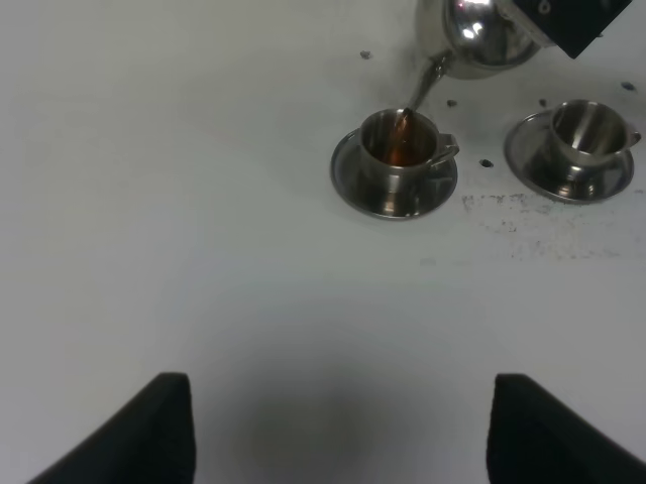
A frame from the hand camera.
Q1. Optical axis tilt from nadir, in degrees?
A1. 35

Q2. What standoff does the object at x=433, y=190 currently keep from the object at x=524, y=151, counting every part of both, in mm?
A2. 41

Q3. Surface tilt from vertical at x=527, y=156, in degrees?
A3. 60

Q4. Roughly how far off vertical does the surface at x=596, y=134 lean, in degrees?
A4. 31

